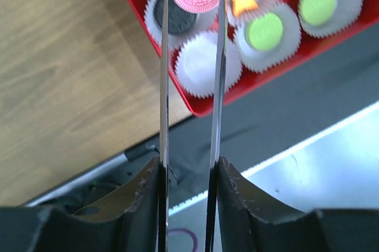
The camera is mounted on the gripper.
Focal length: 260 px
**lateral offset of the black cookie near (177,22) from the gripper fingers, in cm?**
left: 1.4 cm

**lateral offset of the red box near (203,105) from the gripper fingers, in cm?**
right: 1.5 cm

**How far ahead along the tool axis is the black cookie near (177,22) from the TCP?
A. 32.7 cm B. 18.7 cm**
B

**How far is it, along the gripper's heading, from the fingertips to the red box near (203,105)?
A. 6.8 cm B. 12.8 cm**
B

